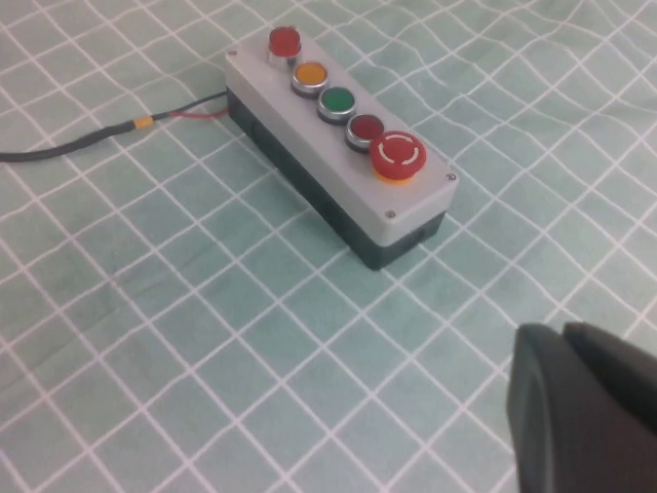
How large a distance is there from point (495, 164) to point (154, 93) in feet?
1.019

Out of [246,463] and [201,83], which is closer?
[246,463]

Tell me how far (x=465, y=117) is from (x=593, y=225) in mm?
151

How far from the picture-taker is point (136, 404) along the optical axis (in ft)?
1.332

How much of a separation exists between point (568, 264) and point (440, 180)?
13.6 centimetres

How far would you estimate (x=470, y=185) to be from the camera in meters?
0.535

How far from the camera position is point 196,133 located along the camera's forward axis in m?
0.540

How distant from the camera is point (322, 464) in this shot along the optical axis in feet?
1.302

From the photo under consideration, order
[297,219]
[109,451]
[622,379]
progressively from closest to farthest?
[622,379], [109,451], [297,219]

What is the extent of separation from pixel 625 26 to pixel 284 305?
0.504 m

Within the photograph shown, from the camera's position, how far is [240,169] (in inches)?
20.57

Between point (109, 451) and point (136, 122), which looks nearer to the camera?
point (109, 451)

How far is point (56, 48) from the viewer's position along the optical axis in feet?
1.909

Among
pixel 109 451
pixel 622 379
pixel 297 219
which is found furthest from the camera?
pixel 297 219

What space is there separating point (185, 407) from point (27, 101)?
317 mm

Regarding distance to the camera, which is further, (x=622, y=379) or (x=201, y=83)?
(x=201, y=83)

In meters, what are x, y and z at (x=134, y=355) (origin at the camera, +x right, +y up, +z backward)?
(-0.126, -0.070, -0.424)

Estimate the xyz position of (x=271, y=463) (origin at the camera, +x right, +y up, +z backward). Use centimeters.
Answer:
(-3.1, -13.3, -39.4)

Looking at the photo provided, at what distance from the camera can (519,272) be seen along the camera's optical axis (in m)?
0.492

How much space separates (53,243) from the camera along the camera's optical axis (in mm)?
468

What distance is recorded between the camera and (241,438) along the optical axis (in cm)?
40.1

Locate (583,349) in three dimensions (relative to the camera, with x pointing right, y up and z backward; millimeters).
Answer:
(40, -15, -95)

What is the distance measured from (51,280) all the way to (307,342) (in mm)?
190
